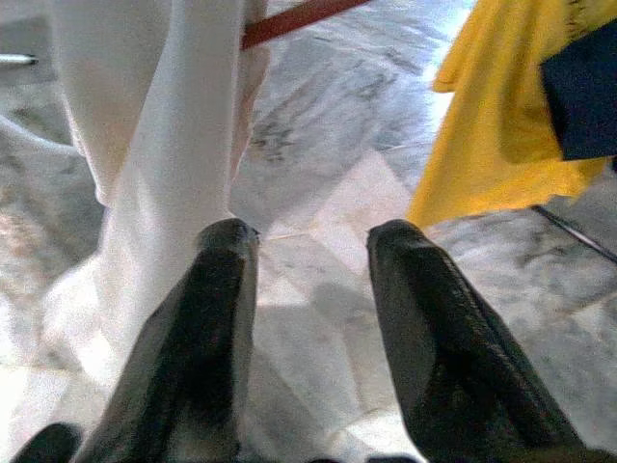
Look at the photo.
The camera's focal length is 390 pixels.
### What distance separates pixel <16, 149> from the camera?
95.7 cm from the camera.

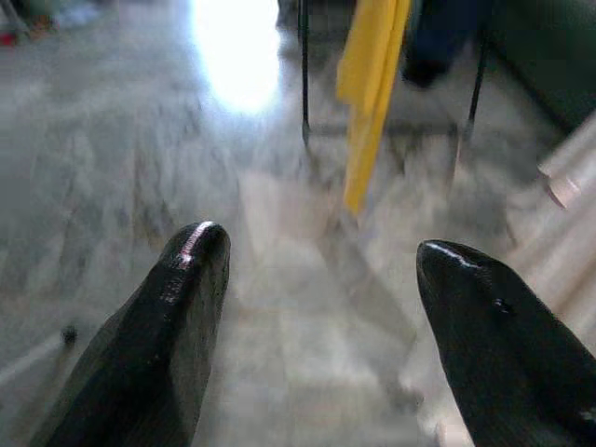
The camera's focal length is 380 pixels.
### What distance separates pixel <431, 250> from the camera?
9.6 cm from the camera.

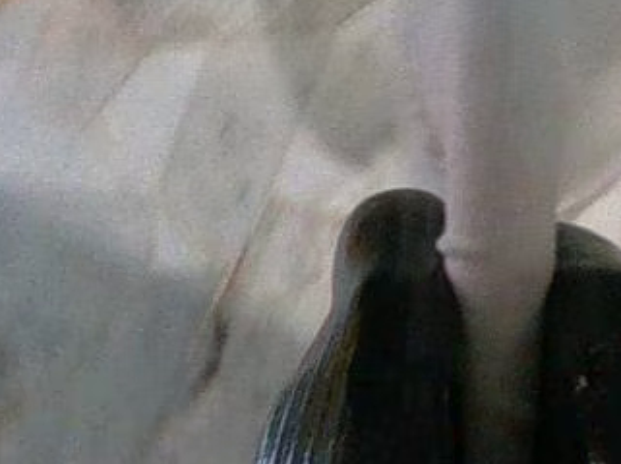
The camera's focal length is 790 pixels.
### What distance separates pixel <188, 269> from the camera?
80.8 cm from the camera.

